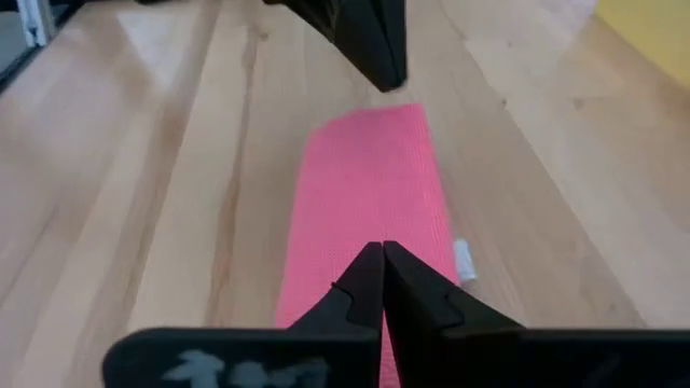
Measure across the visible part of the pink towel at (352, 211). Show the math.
Actual span ≈ 8.5 cm
Edges: (291, 225), (442, 192)
Apparent span = √((442 − 291)² + (225 − 192)²) = 155 px
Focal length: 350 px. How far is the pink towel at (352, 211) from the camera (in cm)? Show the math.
Distance = focal length × actual span / apparent span = 350 × 8.5 / 155 = 19.2 cm
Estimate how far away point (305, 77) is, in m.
0.292
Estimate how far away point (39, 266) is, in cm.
19.2
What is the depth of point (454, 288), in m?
0.073
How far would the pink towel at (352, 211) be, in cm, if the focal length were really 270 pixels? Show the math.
Distance = focal length × actual span / apparent span = 270 × 8.5 / 155 = 14.8 cm
